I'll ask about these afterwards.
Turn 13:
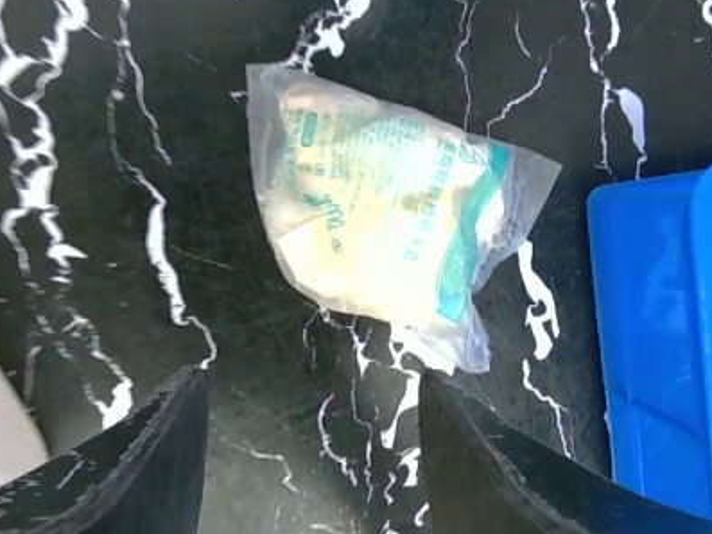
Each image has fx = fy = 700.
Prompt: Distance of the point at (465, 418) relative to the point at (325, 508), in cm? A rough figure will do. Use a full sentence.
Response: Measured in 3D, the distance from the point at (325, 508) to the point at (465, 418) is 20 cm.

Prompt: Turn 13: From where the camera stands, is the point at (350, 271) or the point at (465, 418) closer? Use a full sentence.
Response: The nearer to the camera, of the point at (350, 271) and the point at (465, 418), is the point at (465, 418).

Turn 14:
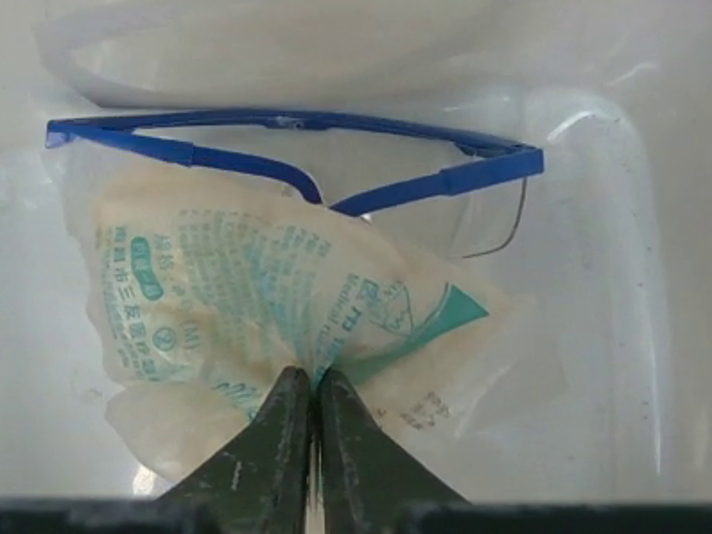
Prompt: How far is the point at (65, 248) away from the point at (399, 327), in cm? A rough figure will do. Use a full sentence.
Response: The point at (65, 248) and the point at (399, 327) are 18 cm apart.

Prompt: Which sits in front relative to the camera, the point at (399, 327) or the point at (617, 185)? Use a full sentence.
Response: Comparing the point at (399, 327) and the point at (617, 185), the smaller distance from the camera belongs to the point at (399, 327).

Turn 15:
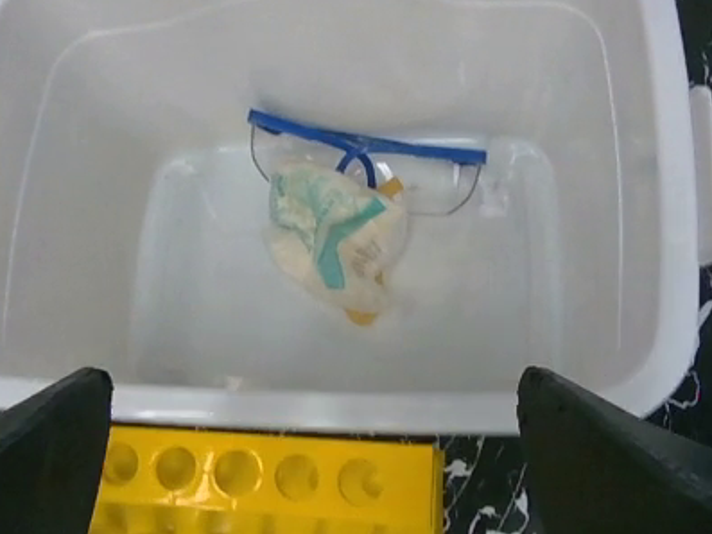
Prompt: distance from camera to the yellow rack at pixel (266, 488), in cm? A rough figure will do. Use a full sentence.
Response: The distance from the camera to the yellow rack at pixel (266, 488) comes out to 34 cm.

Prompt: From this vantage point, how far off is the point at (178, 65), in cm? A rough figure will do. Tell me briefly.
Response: The point at (178, 65) sits 42 cm from the camera.

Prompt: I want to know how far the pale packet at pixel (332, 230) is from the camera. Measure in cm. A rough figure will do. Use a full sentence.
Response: From the lens, the pale packet at pixel (332, 230) is about 42 cm away.

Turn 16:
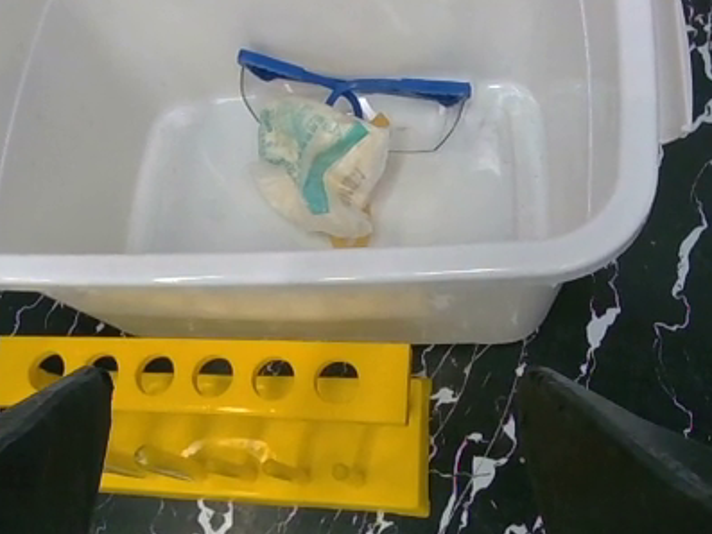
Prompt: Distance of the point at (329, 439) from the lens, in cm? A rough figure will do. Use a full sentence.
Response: Measured from the camera, the point at (329, 439) is 40 cm away.

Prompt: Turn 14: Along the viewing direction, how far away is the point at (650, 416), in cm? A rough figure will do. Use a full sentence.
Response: The estimated depth of the point at (650, 416) from the camera is 26 cm.

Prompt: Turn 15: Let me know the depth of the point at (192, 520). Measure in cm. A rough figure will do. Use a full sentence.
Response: Seen from the camera, the point at (192, 520) lies at a depth of 39 cm.

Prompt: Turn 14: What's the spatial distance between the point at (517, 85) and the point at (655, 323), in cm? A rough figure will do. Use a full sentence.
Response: The straight-line distance between the point at (517, 85) and the point at (655, 323) is 10 cm.

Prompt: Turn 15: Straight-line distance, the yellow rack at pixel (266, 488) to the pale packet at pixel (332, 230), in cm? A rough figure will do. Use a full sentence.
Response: Measured in 3D, the distance from the yellow rack at pixel (266, 488) to the pale packet at pixel (332, 230) is 15 cm.

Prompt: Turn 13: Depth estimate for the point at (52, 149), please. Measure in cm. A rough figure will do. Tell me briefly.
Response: The point at (52, 149) sits 27 cm from the camera.

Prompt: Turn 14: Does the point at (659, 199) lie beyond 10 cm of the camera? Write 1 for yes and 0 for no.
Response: 1

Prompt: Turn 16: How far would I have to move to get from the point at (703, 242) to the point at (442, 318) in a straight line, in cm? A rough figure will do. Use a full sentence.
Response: A string stretched from the point at (703, 242) to the point at (442, 318) would measure 18 cm.

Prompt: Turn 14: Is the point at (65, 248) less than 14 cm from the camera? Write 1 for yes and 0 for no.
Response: 0

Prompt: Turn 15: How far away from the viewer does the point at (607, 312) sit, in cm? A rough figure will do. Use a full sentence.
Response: Seen from the camera, the point at (607, 312) lies at a depth of 33 cm.

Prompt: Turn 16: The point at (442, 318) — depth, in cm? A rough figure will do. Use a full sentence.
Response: In camera coordinates, the point at (442, 318) has a depth of 36 cm.

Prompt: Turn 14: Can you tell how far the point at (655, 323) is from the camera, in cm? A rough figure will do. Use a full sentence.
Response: The photo places the point at (655, 323) at a depth of 26 cm.

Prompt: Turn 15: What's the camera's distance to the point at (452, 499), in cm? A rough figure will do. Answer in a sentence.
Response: The distance from the camera to the point at (452, 499) comes out to 42 cm.

